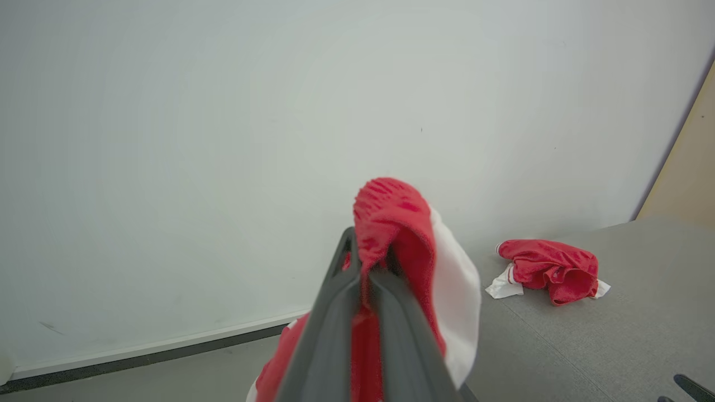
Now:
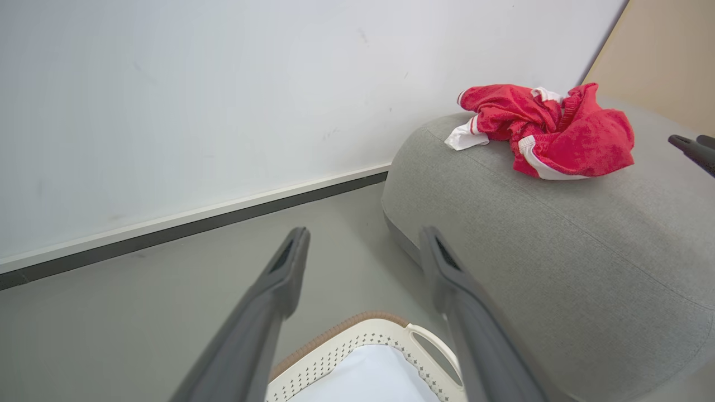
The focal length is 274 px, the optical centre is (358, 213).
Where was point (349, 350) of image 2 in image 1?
out of view
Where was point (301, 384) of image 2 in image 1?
out of view
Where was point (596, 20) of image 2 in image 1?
[649, 142]
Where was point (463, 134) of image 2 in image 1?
[502, 285]
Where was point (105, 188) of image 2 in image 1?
[219, 301]
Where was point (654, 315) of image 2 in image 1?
out of view
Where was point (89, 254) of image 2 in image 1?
[195, 348]
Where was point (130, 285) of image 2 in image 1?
[219, 379]
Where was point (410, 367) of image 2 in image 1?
out of view
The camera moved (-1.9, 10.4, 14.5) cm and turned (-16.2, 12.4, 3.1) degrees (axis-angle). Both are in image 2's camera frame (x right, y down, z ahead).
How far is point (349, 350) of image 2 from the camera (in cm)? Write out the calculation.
Match in image 1: out of view, so can't triangulate
Depth ≈ 43.9 cm
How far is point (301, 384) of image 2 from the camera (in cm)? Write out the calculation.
Match in image 1: out of view, so can't triangulate
Depth ≈ 39.4 cm
